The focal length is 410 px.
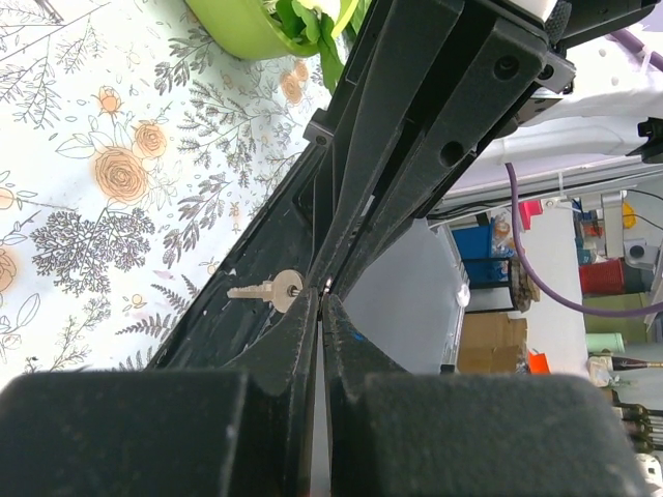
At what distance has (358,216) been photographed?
6.05 inches

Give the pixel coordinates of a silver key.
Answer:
(267, 291)

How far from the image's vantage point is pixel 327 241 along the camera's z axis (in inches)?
6.11

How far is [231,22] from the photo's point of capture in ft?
1.145

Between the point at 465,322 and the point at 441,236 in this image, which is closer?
the point at 441,236

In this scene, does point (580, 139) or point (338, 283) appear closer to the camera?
point (338, 283)

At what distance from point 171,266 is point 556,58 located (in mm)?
280

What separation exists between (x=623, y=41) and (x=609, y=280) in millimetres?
2884

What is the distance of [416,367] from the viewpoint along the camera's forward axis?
692 millimetres

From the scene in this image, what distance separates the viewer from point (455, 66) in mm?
134

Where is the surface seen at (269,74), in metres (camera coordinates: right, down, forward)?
(-0.060, -0.200, 0.455)

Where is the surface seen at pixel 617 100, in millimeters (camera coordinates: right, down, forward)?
(222, -114, 302)

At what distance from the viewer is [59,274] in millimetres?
251

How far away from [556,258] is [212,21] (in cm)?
288.4

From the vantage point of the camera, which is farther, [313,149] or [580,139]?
[313,149]

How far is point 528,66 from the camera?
124 mm

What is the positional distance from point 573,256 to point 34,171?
305.1cm

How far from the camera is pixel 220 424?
0.038 metres
